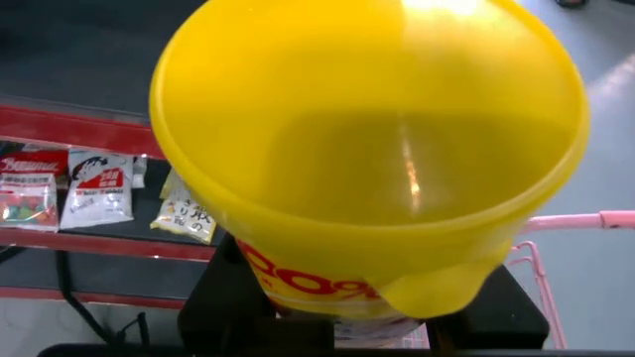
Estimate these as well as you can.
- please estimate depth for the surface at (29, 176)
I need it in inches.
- Roughly 26in.
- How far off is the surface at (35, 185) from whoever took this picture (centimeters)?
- The camera is 66cm from the surface at (35, 185).
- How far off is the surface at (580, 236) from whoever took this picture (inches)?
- It's 60in away.
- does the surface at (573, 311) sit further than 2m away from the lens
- No.
